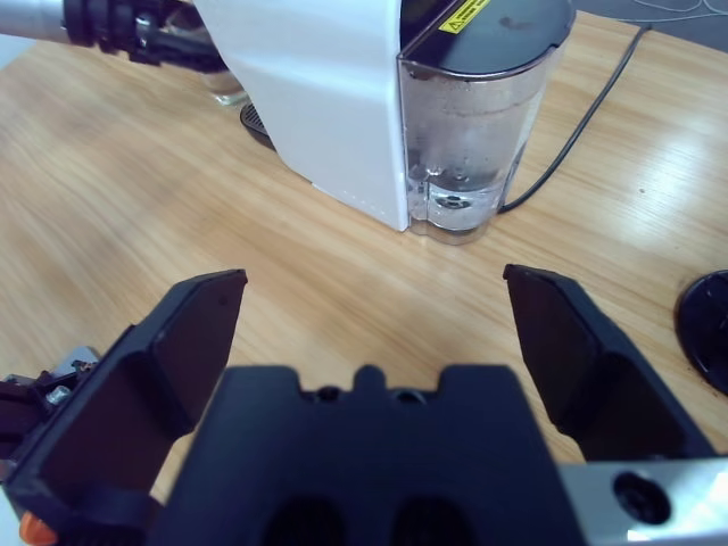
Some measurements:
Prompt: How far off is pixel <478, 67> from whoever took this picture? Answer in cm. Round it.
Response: Approximately 17 centimeters.

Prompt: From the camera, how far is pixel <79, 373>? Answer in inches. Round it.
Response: Roughly 11 inches.

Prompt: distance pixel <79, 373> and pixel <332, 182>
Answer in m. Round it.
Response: roughly 0.28 meters

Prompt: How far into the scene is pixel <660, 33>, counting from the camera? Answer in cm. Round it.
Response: 40 centimeters.

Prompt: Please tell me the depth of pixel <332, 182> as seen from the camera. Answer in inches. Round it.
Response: About 13 inches from the camera.

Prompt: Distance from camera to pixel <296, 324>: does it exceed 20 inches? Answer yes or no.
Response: no

